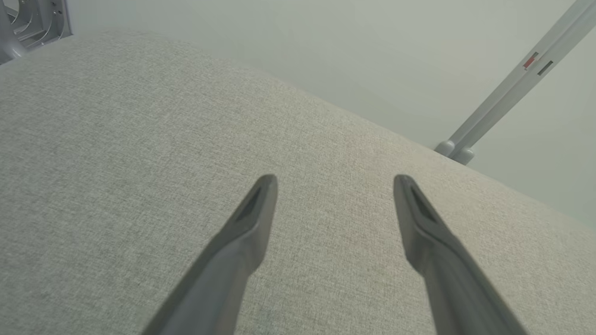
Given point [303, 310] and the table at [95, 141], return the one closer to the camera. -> Closer: point [303, 310]
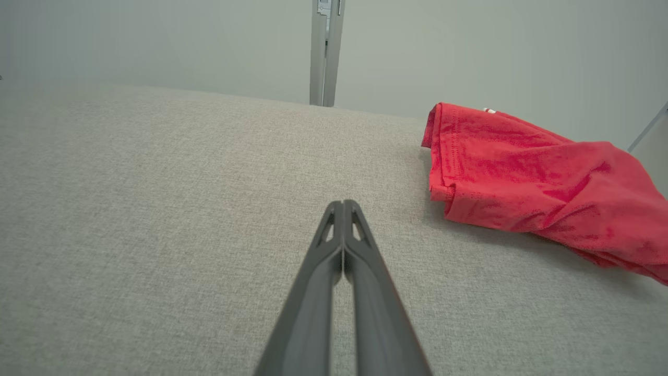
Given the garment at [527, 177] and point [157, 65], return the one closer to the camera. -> Closer: the garment at [527, 177]
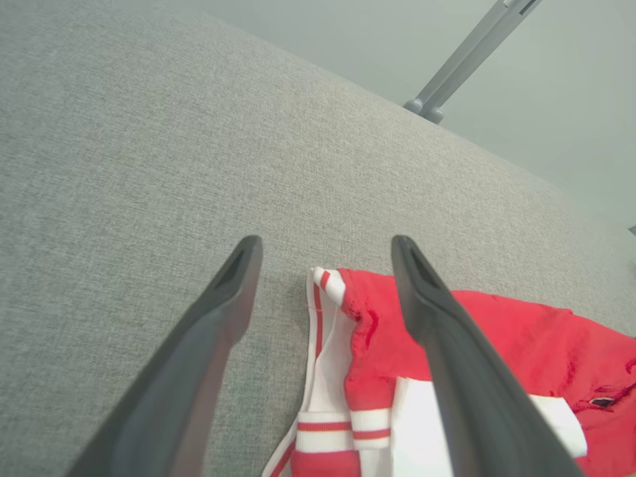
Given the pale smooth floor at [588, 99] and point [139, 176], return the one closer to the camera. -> Closer: point [139, 176]
